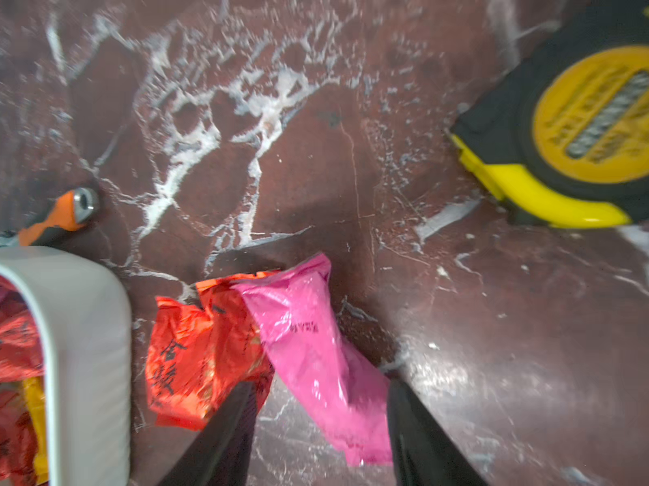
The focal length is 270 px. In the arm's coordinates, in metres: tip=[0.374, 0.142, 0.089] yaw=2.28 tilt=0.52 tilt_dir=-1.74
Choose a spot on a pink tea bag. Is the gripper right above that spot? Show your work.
Pink tea bag: pixel (308, 348)
Spot straight below the gripper: (341, 357)
Error right in the picture ≈ -0.020 m
Error up in the picture ≈ -0.003 m
Picture right, in the arm's axes = (cos(yaw), sin(yaw)) = (cos(2.28), sin(2.28)) = (-0.651, 0.759)
Picture up, in the arm's axes = (-sin(yaw), cos(yaw)) = (-0.759, -0.651)
Move = error right × picture right + error up × picture up = -0.020 × (-0.651, 0.759) + (-0.003) × (-0.759, -0.651) = (0.015, -0.013) m
Goal = tip + move = (0.374, 0.142) + (0.015, -0.013) = (0.389, 0.129) m
Length of the move = √(0.015² + (-0.013)²) = 0.01985 m
Lined up (within 0.02 m)? 0.01985 < 0.02, so yes
